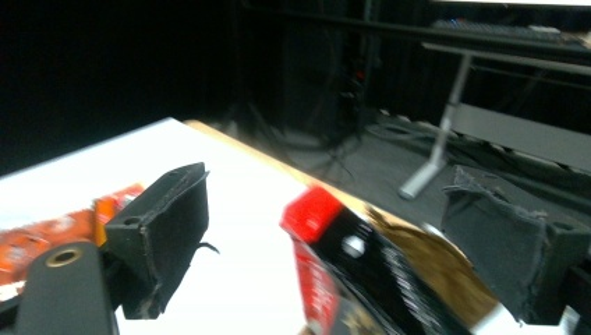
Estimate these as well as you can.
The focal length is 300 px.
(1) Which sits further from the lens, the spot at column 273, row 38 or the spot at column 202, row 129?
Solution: The spot at column 273, row 38
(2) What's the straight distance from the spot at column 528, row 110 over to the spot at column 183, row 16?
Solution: Roughly 177 centimeters
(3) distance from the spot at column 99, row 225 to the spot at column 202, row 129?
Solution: Roughly 35 centimeters
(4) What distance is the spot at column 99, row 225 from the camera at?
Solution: Roughly 43 centimeters
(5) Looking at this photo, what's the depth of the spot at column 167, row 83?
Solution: Roughly 142 centimeters
